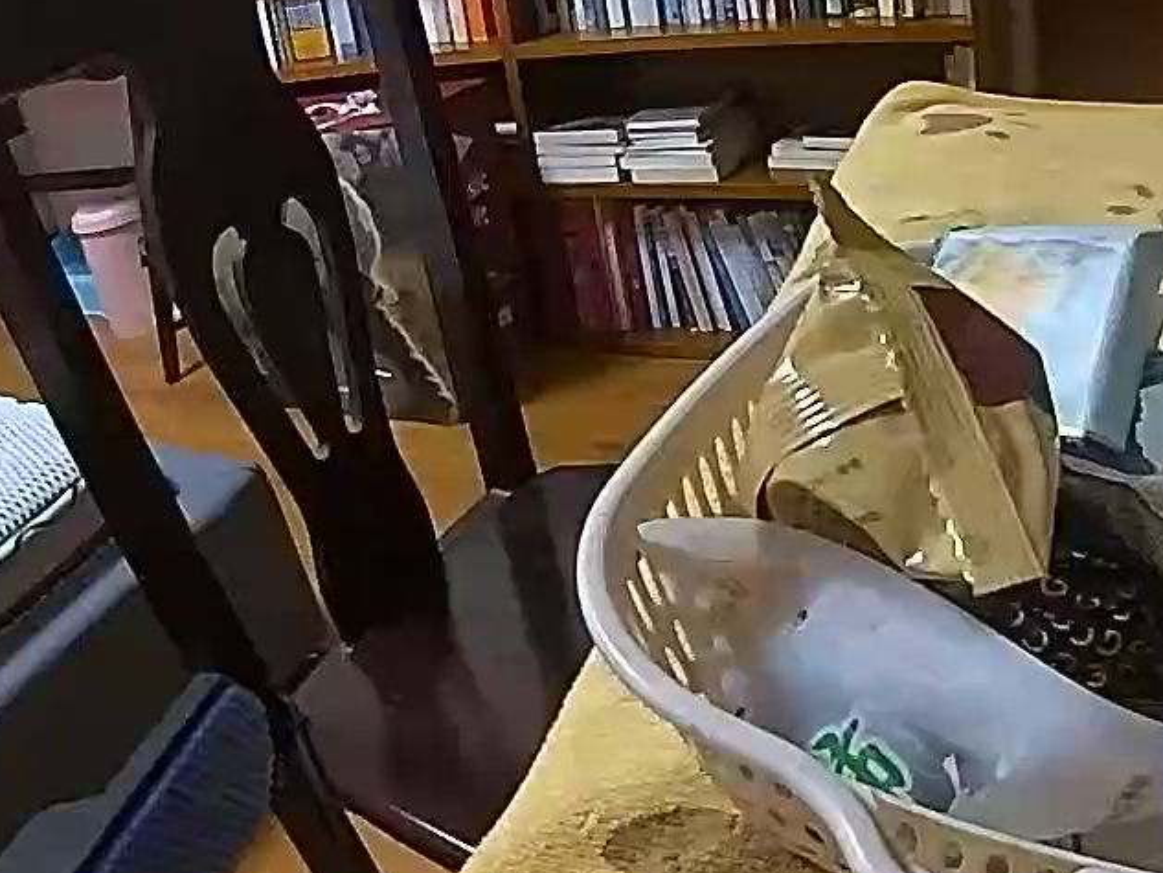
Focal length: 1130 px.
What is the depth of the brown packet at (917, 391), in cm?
17.2
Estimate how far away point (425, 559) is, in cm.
81.6
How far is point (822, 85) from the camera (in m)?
1.859
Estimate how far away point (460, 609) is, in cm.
78.0
